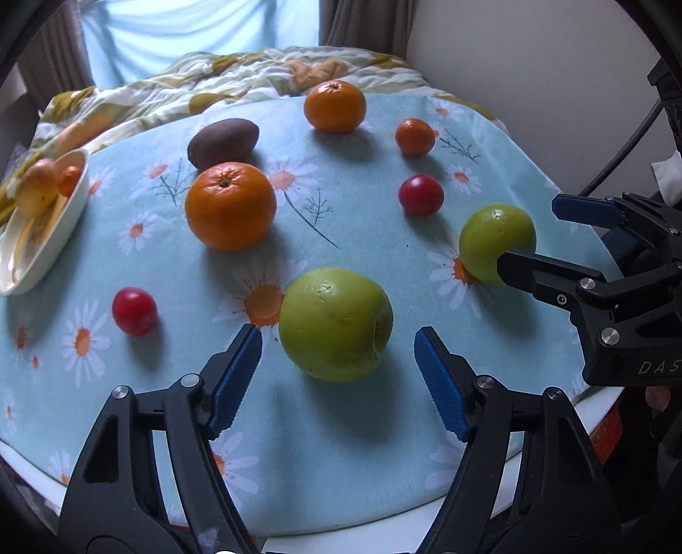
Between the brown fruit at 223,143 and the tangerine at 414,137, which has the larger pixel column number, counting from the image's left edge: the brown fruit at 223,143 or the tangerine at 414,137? the tangerine
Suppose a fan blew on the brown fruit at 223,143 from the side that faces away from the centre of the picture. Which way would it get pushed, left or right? right
